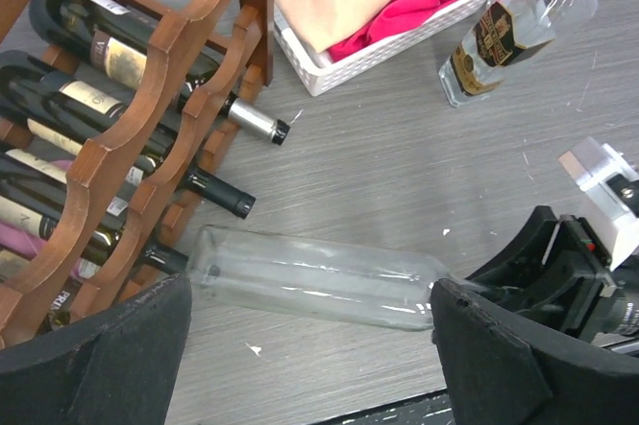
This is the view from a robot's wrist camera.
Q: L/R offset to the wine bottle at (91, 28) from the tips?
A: Left: 23.3 centimetres
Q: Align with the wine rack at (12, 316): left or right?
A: Left
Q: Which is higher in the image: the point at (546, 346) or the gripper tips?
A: The gripper tips
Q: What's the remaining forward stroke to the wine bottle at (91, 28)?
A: 35.9 centimetres
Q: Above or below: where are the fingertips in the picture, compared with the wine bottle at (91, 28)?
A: Below
